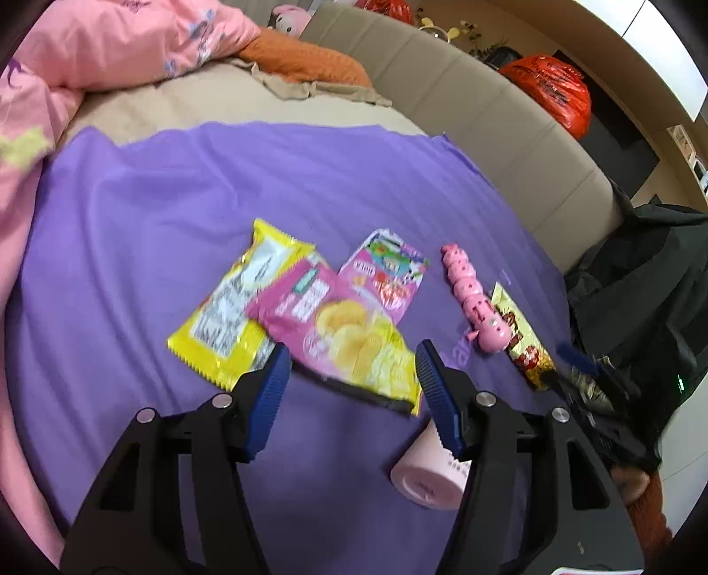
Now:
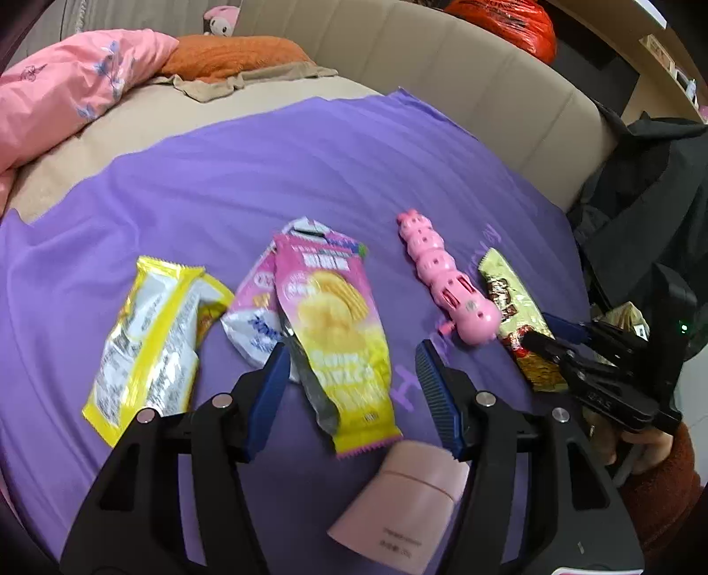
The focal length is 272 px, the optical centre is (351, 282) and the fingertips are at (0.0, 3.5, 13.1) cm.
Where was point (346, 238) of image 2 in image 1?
[415, 251]
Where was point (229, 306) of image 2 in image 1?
[332, 280]
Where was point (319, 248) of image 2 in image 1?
[397, 254]
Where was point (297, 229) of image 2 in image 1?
[382, 236]
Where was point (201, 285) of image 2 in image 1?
[311, 257]
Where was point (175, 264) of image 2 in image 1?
[286, 234]
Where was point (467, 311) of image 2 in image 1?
[489, 325]
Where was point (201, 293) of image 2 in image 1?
[311, 264]
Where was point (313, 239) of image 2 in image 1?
[392, 246]
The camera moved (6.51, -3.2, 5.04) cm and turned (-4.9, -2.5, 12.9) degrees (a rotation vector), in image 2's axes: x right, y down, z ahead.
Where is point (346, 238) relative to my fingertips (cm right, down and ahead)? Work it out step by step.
In image 1: (415, 251)
Lens distortion: small
Without the rotation = (415, 251) rotated by (4.9, 2.5, -12.9) degrees = (417, 212)
Parallax in x = 417 − 346 = 71 px
Pixels from centre = 417 − 351 = 66 px
Depth = (focal length × move right − pixels from centre × move ahead) ÷ parallax = (272 × 6.51 − 66 × 5.04) ÷ 71 = (1770.72 − 332.64) ÷ 71 = 1438.08 ÷ 71 = 20.3 cm
Right of the camera = (x − centre x) × depth ÷ focal length = (346 − 351) × 20.3 ÷ 272 = -0.4 cm
Down from the camera = (y − centre y) × depth ÷ focal length = (238 − 282) × 20.3 ÷ 272 = -3.3 cm
Offset = (right, down, depth) − fingertips = (-0.4, -3.3, 20.3) − (0.0, 3.5, 13.1) = (-0.4, -6.8, 7.2) cm
Would closing now pinch that exact spot? no
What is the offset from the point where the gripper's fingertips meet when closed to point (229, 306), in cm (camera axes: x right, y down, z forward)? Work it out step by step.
In image 1: (332, 280)
Lens distortion: too large to triangulate
Estimated depth ≈ 14.7 cm
Right of the camera ≈ -7.1 cm
Down from the camera ≈ 1.4 cm
Offset = (right, down, depth) − fingertips = (-7.1, 1.4, 14.7) − (0.0, 3.5, 13.1) = (-7.1, -2.1, 1.6) cm
Would closing now pinch that exact spot? no
